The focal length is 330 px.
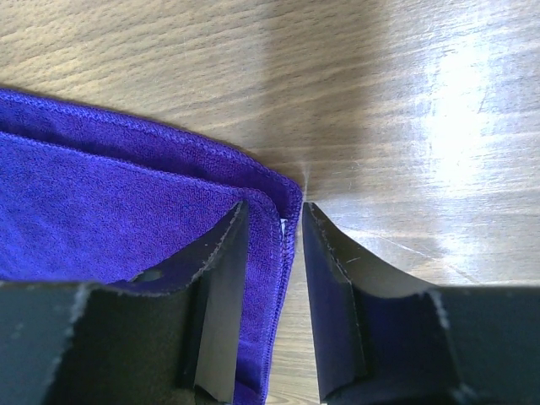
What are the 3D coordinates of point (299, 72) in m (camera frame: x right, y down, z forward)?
(0.012, -0.054, 0.134)

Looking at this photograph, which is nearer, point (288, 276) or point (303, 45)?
point (303, 45)

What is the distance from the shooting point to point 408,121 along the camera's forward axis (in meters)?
0.14

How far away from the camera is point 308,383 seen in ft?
0.79

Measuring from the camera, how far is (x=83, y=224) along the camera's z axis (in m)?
0.21

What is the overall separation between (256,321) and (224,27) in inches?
6.63

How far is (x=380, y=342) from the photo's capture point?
0.05 metres

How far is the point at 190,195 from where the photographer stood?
17.1cm

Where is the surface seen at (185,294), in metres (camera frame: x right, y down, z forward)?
(-0.017, 0.017, 0.062)

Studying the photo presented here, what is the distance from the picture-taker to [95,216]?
19.9 cm

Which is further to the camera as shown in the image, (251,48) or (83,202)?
(83,202)

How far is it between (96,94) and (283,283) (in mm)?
138

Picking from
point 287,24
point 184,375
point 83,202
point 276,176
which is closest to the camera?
point 184,375

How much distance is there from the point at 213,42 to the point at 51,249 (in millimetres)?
193

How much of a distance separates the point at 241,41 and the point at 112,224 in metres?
0.14

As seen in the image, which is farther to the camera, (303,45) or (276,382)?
(276,382)

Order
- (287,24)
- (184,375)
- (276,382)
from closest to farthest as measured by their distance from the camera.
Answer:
1. (184,375)
2. (287,24)
3. (276,382)

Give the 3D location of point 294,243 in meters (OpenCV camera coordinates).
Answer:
(0.012, 0.021, 0.171)

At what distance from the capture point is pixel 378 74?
13.0 centimetres

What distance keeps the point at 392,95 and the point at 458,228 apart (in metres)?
0.08

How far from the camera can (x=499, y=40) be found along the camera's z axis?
117 millimetres

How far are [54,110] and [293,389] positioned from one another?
247mm

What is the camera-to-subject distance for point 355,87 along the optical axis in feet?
0.44
